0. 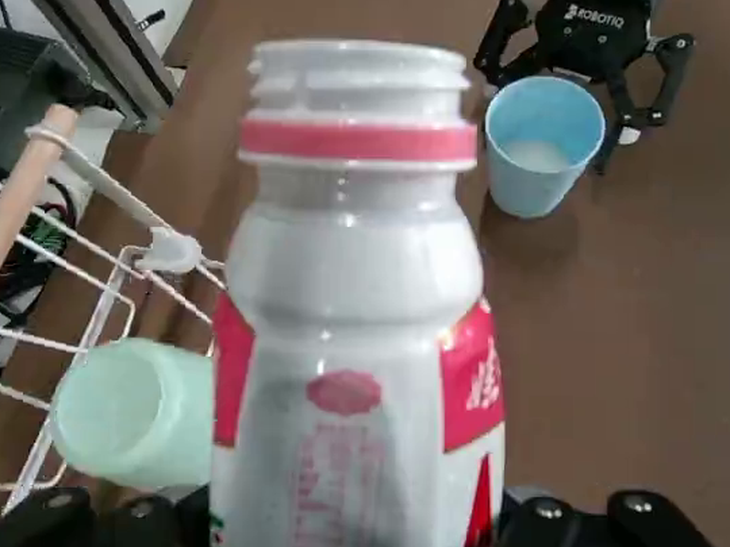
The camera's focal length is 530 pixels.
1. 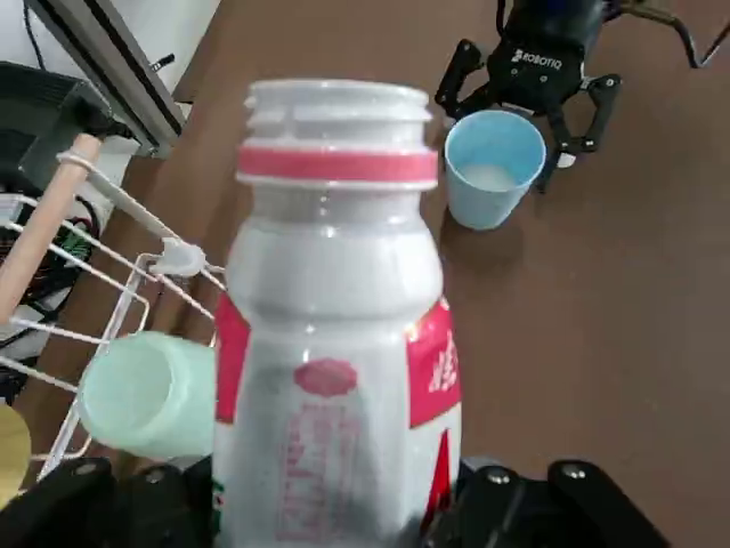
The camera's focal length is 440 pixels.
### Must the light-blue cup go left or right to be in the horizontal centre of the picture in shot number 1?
left

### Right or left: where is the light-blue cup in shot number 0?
right

